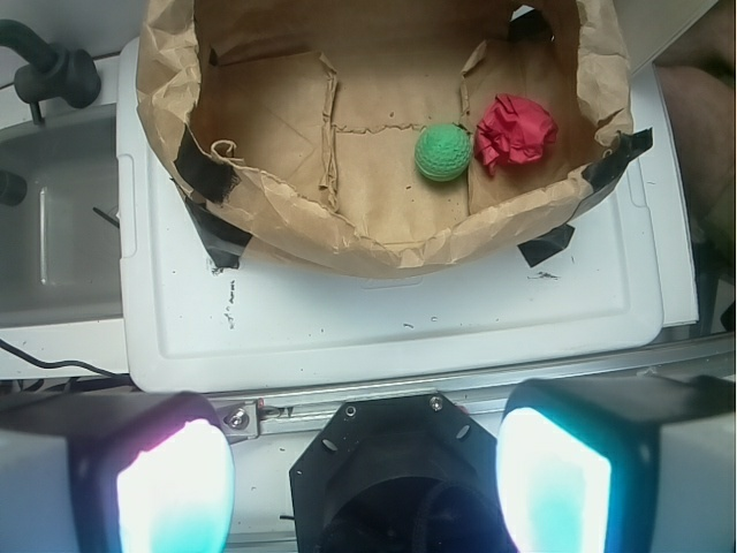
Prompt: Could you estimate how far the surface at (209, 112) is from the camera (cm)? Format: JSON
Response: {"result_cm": 28.4}

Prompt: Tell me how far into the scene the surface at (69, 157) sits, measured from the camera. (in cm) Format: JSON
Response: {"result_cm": 30.7}

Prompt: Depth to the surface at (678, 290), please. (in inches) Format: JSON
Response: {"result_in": 10.9}

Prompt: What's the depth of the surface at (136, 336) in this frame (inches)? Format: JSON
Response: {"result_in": 11.2}

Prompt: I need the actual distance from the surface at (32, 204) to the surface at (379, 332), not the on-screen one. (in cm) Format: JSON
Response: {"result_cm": 31.3}

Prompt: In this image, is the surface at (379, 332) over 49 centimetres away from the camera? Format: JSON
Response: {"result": false}

